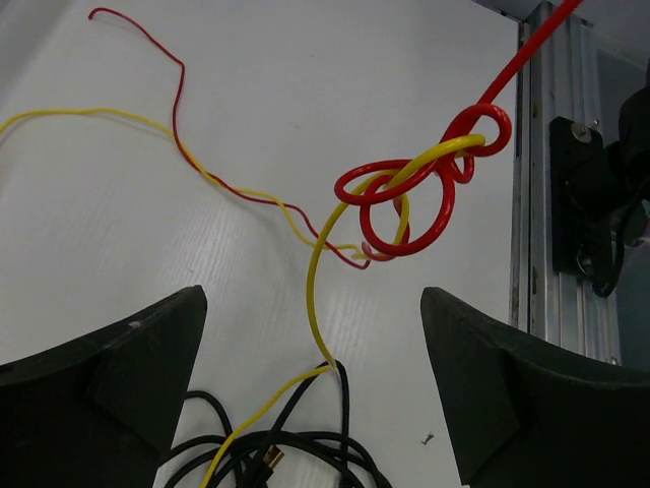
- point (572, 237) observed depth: 410 mm
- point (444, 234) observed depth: 381 mm
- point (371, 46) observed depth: 435 mm
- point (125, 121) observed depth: 325 mm
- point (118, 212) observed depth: 300 mm
